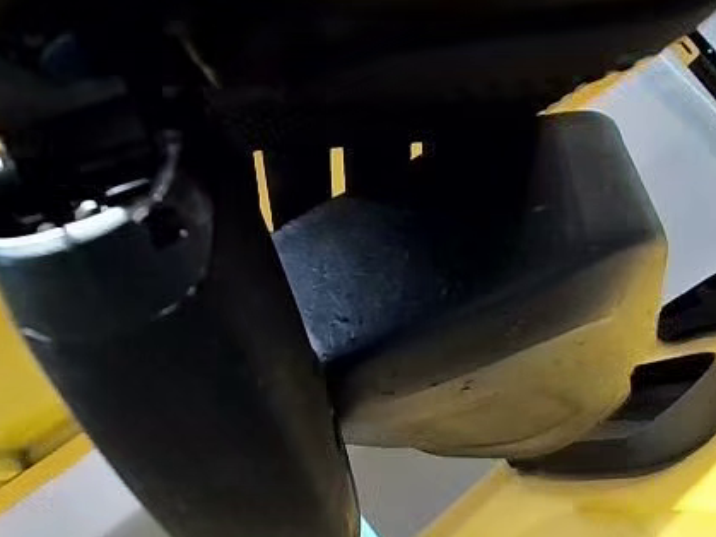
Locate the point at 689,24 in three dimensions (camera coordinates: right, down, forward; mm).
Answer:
(37, -27, 65)

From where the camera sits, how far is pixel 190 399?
5.9cm

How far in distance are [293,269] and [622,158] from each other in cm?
5.3

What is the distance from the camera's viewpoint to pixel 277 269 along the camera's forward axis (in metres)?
0.07

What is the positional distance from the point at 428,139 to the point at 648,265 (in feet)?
0.12

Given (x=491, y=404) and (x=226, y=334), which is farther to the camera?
(x=491, y=404)

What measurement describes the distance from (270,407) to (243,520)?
20 mm

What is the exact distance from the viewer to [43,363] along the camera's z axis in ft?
0.19

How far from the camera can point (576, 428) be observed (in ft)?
0.32

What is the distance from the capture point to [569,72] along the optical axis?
65mm

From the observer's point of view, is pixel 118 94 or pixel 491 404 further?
pixel 491 404

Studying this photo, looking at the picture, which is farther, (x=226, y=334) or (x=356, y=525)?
(x=356, y=525)

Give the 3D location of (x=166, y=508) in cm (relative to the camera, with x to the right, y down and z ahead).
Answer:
(-2.7, 3.3, 6.7)

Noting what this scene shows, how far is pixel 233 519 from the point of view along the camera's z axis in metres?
0.07

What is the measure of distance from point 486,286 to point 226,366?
38 millimetres

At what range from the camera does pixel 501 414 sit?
0.281 ft

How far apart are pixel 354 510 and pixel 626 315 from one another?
0.05 meters

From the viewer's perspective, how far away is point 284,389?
2.53 inches

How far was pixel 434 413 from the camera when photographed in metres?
0.08

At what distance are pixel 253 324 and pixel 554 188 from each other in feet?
0.16

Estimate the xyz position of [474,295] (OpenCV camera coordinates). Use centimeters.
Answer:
(1.6, 0.4, 7.5)
